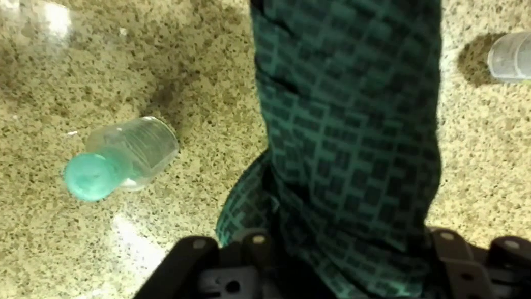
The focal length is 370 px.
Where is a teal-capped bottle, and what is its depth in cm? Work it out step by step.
Pixel: (131, 148)
Edge pixels: (112, 126), (128, 190)
Size in the image = sqrt((128 - 112)^2 + (190 - 126)^2) = 66 px
Actual size: about 3.8 cm
Depth = focal length * actual size / size in the image = 370 * 3.8 / 66 = 21.3 cm
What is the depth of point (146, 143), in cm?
22.1
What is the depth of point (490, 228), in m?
0.308
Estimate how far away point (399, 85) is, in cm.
11.8
